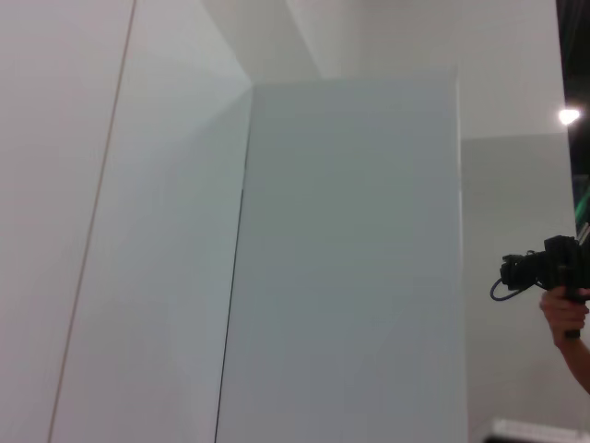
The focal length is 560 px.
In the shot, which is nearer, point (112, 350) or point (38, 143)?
point (38, 143)

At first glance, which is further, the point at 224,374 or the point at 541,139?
the point at 541,139

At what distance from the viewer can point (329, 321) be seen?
36.92 inches

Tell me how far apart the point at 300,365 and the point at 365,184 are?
0.34m

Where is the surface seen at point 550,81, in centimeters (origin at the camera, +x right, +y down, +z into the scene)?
(96.1, -52.4, 208.2)

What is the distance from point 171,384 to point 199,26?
0.56 metres

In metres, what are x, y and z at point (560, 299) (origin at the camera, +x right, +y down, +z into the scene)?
(0.467, 0.129, 0.973)

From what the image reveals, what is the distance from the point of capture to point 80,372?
1.991ft

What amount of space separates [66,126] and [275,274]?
1.574 ft

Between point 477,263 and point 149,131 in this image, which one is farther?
point 477,263

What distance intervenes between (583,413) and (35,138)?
178.9 centimetres

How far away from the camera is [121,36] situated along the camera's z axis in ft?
2.29

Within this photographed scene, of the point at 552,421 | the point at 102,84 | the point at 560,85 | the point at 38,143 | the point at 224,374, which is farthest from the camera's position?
the point at 560,85

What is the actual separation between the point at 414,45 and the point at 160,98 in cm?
190.6

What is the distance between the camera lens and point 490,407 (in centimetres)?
182.3

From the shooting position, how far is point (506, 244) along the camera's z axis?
77.16 inches

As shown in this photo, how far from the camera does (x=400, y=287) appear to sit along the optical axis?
0.93m

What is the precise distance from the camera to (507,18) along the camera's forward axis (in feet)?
7.49

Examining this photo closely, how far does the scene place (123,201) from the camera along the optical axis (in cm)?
69.0

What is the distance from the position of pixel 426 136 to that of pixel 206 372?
0.56m

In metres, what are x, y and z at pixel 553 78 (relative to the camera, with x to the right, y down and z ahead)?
(0.972, -0.534, 2.083)

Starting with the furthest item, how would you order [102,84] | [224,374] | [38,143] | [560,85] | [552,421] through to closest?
[560,85]
[552,421]
[224,374]
[102,84]
[38,143]

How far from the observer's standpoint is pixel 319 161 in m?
1.04
